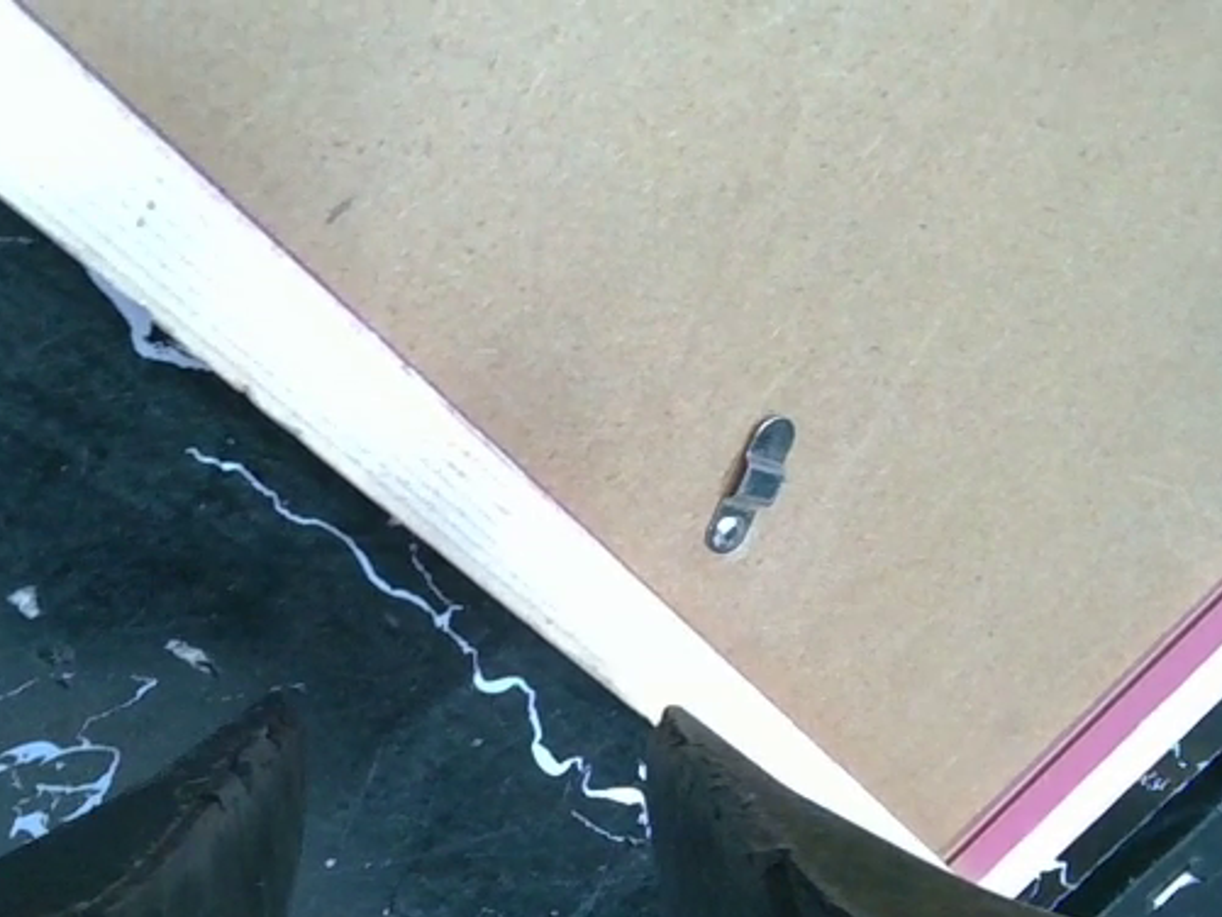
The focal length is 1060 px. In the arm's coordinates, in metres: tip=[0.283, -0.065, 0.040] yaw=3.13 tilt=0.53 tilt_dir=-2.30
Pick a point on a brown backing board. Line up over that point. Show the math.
Brown backing board: pixel (1035, 237)
Where the gripper would land: (421, 643)
Offset right in the image ~ 0.097 m
Offset up in the image ~ 0.059 m
Image right, in the arm's axes = (cos(yaw), sin(yaw)) = (cos(3.13), sin(3.13)) = (-1.000, 0.012)
Image up, in the arm's axes = (-sin(yaw), cos(yaw)) = (-0.012, -1.000)
Move = offset right * image right + offset up * image up = 0.097 * (-1.000, 0.012) + 0.059 * (-0.012, -1.000) = (-0.098, -0.058) m
New position = tip + move = (0.283, -0.065) + (-0.098, -0.058) = (0.185, -0.123) m
Distance to move = sqrt((-0.098)**2 + (-0.058)**2) = 0.114 m
Lined up already (within 0.02 m)? 0.114 >= 0.02, so no
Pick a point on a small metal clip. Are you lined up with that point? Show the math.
Small metal clip: pixel (762, 476)
Where the gripper would land: (421, 643)
Offset right in the image ~ 0.052 m
Offset up in the image ~ 0.026 m
Image right, in the arm's axes = (cos(yaw), sin(yaw)) = (cos(3.13), sin(3.13)) = (-1.000, 0.012)
Image up, in the arm's axes = (-sin(yaw), cos(yaw)) = (-0.012, -1.000)
Move = offset right * image right + offset up * image up = 0.052 * (-1.000, 0.012) + 0.026 * (-0.012, -1.000) = (-0.052, -0.025) m
New position = tip + move = (0.283, -0.065) + (-0.052, -0.025) = (0.231, -0.090) m
Distance to move = sqrt((-0.052)**2 + (-0.025)**2) = 0.058 m
Lined up (within 0.02 m)? 0.058 >= 0.02, so no
